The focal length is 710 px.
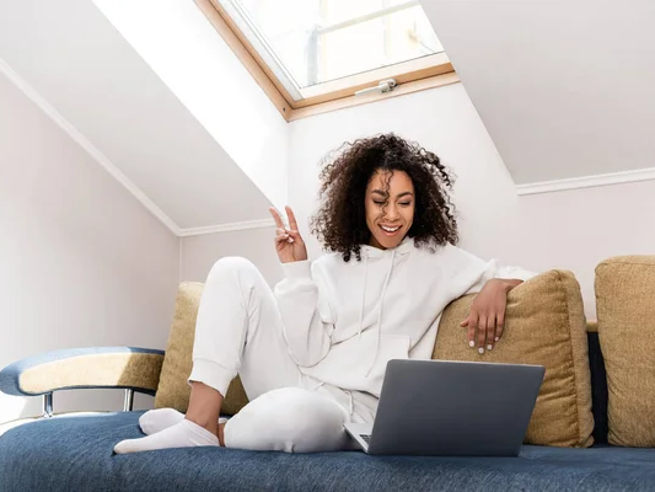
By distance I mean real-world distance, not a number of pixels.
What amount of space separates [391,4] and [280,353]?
1.46 metres

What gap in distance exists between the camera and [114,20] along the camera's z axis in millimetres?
2199

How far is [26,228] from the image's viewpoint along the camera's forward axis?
99.8 inches

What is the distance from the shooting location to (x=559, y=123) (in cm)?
198

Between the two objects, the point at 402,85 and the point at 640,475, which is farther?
the point at 402,85

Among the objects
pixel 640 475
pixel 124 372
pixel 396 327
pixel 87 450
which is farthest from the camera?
pixel 124 372

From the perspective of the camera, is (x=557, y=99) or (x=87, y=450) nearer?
(x=87, y=450)

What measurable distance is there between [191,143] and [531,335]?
1.47 meters

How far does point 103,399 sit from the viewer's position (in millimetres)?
2767

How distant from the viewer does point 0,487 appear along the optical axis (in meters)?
1.65

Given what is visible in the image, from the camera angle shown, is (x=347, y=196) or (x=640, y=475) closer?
(x=640, y=475)

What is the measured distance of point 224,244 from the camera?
116 inches

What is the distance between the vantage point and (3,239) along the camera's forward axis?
2.47m

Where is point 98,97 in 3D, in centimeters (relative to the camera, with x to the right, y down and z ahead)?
(-80, -52, 252)

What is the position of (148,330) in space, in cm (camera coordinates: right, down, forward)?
(-74, 35, 295)

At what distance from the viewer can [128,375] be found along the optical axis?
7.43 feet

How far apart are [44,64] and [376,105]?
1.15 metres

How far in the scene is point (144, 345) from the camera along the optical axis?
115 inches

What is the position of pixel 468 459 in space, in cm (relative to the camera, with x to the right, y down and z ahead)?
(21, 32, 108)

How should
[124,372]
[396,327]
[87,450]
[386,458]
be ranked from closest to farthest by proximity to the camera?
[386,458]
[87,450]
[396,327]
[124,372]

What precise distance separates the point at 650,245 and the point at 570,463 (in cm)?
107

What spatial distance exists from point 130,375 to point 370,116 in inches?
47.7

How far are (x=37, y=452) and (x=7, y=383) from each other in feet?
1.26
